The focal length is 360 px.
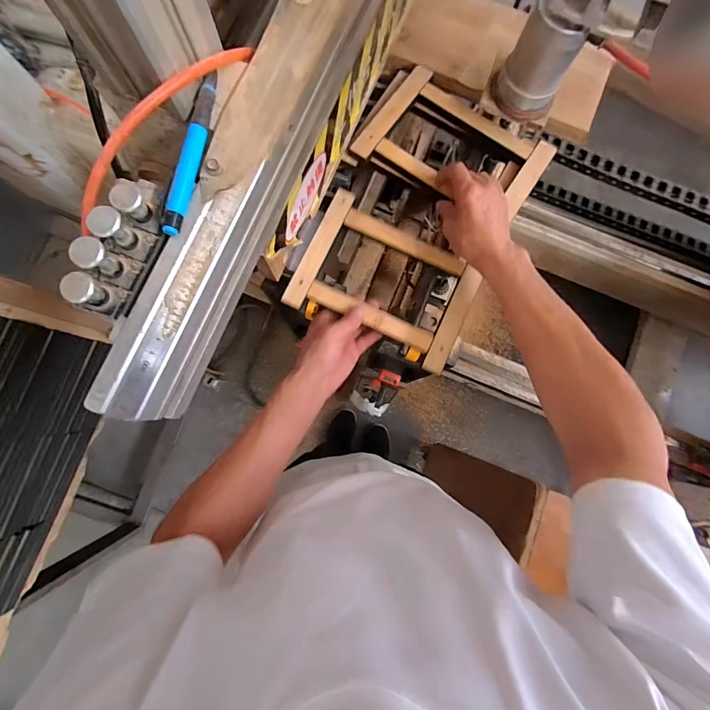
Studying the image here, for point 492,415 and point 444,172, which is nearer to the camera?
point 444,172

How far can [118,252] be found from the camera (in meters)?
0.24

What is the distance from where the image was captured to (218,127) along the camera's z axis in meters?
0.26

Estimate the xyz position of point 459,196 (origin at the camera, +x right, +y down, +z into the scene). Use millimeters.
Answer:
(126, -191, 433)

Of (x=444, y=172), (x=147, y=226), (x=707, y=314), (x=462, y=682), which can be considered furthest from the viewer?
(x=707, y=314)

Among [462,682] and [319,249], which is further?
[319,249]

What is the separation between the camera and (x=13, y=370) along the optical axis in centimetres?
54.2

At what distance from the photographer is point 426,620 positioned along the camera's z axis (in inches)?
8.13

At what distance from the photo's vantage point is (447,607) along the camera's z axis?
0.22 metres

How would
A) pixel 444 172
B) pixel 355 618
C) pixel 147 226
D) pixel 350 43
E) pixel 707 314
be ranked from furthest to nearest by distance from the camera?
pixel 707 314, pixel 444 172, pixel 350 43, pixel 147 226, pixel 355 618

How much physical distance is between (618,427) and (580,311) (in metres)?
1.74

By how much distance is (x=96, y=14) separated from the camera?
19.6cm

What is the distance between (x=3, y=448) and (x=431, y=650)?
725mm

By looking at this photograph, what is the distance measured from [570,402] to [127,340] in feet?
1.26

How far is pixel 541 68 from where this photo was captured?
0.42 m

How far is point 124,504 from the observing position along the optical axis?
1.46m

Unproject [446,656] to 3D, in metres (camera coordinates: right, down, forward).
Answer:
(0.047, 0.155, 0.184)

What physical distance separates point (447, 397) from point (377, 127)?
47.62 inches

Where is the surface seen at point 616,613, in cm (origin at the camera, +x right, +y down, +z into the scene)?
(15.9, 15.7, 21.8)

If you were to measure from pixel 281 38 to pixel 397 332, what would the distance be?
0.33 metres

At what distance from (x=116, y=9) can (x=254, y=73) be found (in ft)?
0.31

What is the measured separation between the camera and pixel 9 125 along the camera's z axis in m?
0.60

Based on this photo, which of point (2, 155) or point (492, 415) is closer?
point (2, 155)
